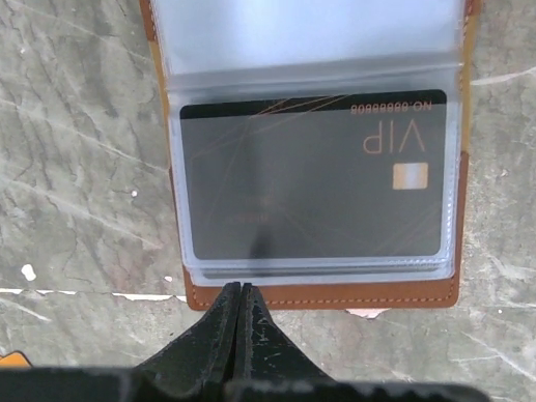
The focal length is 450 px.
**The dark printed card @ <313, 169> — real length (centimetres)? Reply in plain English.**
It comes to about 8.3 cm.

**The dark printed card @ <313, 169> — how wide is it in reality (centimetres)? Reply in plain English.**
I'd estimate 5.3 cm.

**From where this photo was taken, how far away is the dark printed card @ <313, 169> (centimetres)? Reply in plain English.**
It's roughly 14.5 cm from the lens.

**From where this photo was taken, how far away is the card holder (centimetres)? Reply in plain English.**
Roughly 14.0 cm.

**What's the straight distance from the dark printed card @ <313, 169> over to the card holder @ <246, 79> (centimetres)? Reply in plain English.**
3.5 cm or so.

